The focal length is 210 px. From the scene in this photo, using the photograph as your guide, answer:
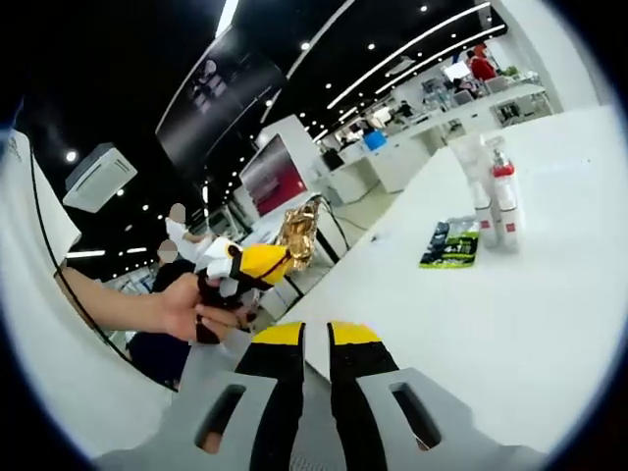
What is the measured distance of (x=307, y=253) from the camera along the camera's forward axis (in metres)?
0.18

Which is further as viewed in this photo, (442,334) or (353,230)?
(353,230)

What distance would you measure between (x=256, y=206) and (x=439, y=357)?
2.743 feet

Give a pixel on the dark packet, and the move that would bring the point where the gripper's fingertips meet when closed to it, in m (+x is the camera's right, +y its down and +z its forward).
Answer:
[449,244], offset (0.250, -0.030, 0.217)

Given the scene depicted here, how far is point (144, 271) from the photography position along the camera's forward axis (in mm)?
4077

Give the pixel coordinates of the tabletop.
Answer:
(510, 334)

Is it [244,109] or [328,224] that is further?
[328,224]

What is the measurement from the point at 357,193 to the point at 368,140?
3.744 feet

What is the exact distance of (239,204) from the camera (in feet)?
15.71

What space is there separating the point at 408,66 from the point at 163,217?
715.5cm

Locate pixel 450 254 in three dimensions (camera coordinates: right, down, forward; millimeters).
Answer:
(248, 42, 323)

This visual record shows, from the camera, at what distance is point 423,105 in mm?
3799

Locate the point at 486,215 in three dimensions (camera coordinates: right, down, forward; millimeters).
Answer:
(260, -25, 238)

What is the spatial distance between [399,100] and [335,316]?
5.58m

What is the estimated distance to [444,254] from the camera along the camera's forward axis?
33.5 cm

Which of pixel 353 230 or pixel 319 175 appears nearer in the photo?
pixel 353 230

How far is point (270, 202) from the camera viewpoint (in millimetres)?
788

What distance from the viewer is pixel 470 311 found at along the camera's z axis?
0.21 m

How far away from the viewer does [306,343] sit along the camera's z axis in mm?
354
